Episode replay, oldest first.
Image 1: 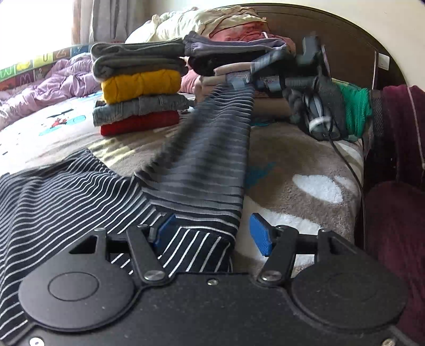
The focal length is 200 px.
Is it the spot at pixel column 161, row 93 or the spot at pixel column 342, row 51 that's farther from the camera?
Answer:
the spot at pixel column 342, row 51
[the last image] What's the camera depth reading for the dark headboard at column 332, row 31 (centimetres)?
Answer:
74.8 cm
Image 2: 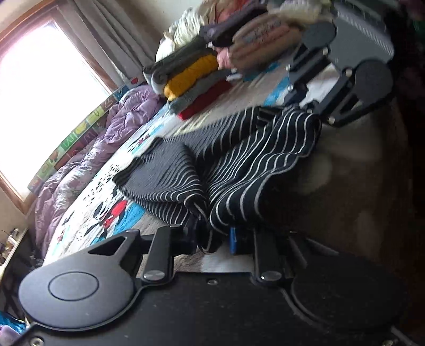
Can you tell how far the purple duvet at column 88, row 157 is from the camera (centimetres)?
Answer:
134.7 cm
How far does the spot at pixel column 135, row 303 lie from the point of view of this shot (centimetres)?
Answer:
4.7 cm
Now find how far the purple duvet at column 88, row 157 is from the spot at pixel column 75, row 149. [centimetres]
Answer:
31.9 cm
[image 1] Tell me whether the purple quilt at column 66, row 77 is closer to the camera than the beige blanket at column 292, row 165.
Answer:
no
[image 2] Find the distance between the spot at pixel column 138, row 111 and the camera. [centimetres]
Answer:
146.0 cm
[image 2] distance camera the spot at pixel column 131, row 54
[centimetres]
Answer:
165.4 cm
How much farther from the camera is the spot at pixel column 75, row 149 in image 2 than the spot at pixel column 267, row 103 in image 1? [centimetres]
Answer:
104.0 cm
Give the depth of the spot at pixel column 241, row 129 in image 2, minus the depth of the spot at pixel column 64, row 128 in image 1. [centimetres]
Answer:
-25.3 cm
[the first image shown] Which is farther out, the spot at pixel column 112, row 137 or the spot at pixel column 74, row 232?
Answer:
the spot at pixel column 112, row 137
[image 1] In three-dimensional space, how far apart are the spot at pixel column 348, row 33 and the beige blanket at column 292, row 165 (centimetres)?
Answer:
104.7 cm
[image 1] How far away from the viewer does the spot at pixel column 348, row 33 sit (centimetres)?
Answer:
69.6 cm
